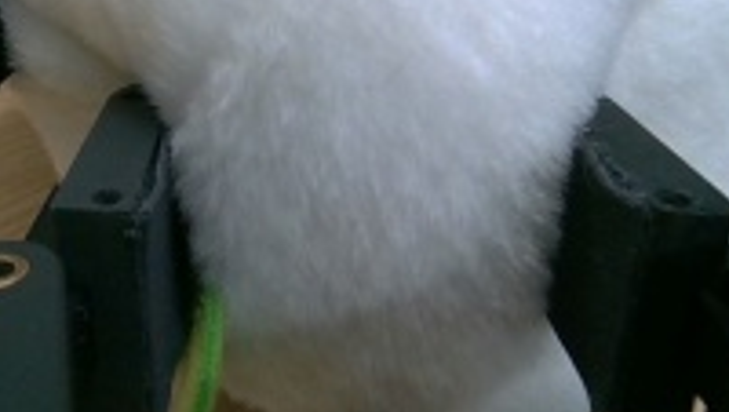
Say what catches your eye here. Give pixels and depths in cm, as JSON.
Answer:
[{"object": "green tag", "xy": [198, 391], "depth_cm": 8.8}]

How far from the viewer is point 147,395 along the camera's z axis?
7.7cm

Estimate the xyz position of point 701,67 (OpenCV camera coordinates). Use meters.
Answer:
(0.039, -0.017, 0.097)

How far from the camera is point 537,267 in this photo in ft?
0.281

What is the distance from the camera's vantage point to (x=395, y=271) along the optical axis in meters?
0.081

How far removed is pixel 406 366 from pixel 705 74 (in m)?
0.050

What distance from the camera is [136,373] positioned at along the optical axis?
7.6cm

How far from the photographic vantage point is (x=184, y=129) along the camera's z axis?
82 mm

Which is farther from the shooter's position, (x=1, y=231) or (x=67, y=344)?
(x=1, y=231)

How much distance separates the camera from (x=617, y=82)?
93 millimetres

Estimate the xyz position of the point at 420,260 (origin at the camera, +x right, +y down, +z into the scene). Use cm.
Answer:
(0.5, 0.5, 8.1)

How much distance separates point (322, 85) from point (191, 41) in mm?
15

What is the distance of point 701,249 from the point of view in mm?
71

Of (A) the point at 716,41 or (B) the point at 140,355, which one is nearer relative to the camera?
(B) the point at 140,355

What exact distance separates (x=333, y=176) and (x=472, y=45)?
0.018m

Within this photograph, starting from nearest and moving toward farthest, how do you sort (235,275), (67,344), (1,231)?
(67,344)
(235,275)
(1,231)

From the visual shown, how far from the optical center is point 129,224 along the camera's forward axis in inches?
2.76
